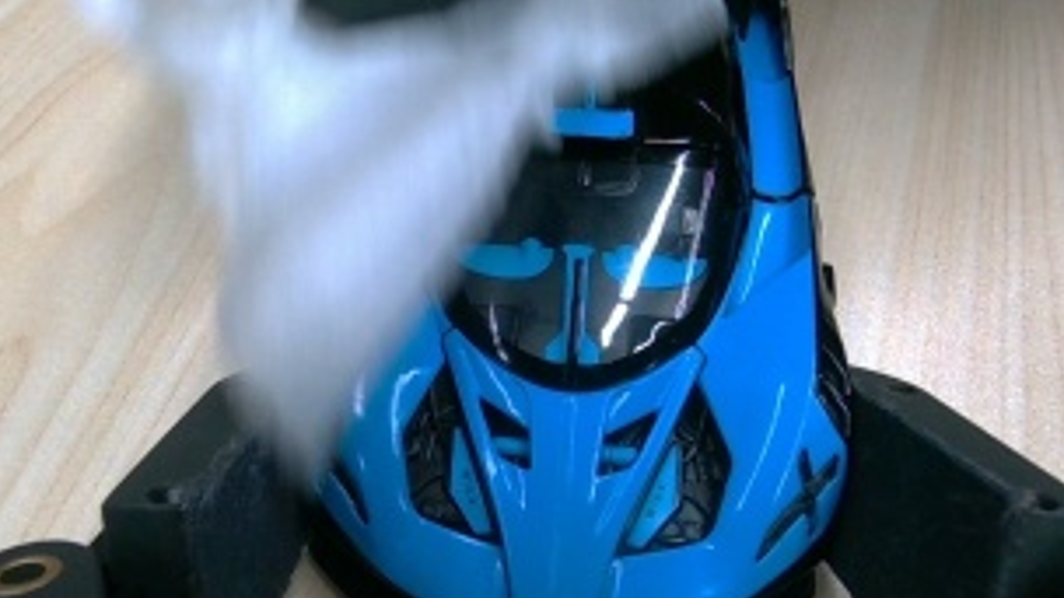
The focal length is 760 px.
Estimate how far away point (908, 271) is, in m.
0.126
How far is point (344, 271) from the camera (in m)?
0.078
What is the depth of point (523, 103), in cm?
8.0
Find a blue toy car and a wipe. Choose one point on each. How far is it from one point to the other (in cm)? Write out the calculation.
Blue toy car: pixel (579, 487), depth ≈ 7.9 cm
Wipe: pixel (369, 124), depth ≈ 7.9 cm
Gap across the image ≈ 4.4 cm
Depth gap = 7.9 − 7.9 = 0.0 cm
Distance = √(gap across the image² + depth gap²) = √(4.4² + 0.0²) = 4.4 cm
